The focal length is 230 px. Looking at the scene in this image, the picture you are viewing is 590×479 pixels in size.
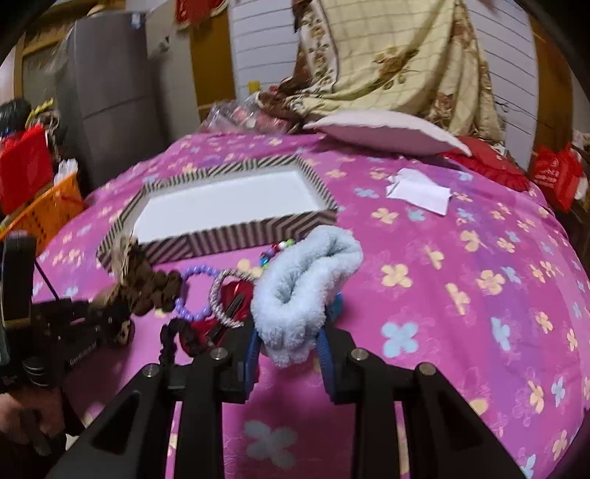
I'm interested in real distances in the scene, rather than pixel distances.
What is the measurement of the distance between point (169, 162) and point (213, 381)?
29.69 inches

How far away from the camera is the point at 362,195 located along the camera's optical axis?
1.238 ft

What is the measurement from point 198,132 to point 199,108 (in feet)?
1.727

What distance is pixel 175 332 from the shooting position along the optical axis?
175 millimetres

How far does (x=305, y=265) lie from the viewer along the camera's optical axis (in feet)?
0.403

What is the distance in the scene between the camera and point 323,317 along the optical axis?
0.105 meters

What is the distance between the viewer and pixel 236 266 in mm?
249

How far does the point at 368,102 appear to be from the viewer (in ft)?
2.650

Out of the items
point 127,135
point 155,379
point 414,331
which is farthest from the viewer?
point 127,135

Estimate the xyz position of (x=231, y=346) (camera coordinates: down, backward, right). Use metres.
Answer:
(0.043, -0.082, -0.025)

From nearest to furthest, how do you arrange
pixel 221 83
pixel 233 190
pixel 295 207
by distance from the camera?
pixel 295 207
pixel 233 190
pixel 221 83

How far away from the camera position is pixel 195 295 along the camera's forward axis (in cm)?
21.6

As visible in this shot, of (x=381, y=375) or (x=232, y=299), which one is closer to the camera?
(x=381, y=375)

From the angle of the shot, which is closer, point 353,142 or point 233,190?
point 233,190

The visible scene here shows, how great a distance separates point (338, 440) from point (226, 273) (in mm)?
169

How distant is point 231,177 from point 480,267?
0.457 metres

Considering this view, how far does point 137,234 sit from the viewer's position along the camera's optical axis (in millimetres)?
314

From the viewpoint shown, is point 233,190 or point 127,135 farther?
point 127,135

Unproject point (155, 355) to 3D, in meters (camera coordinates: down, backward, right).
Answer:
(0.105, -0.158, -0.127)

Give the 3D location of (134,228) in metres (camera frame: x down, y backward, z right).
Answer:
(-0.023, -0.328, -0.282)

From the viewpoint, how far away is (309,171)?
37.6 centimetres

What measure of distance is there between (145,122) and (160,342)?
60.59 inches

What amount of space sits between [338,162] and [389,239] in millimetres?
297
